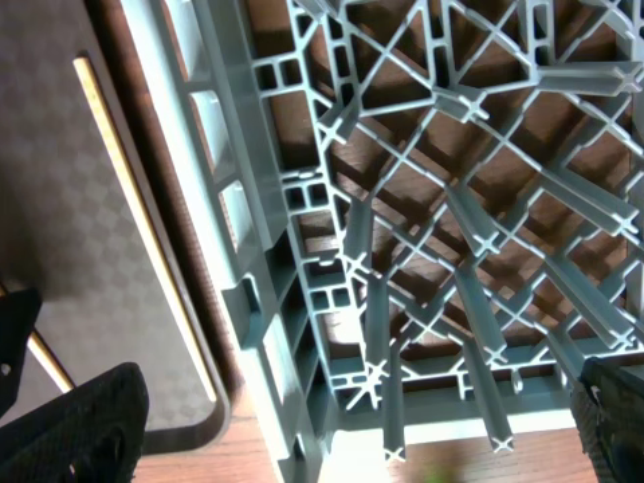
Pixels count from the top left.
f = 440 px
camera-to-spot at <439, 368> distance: 11.4 inches.
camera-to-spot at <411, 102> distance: 8.8 inches.
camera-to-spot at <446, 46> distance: 8.4 inches.
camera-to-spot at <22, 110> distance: 10.5 inches.
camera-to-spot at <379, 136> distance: 9.2 inches.
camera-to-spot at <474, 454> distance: 12.7 inches.
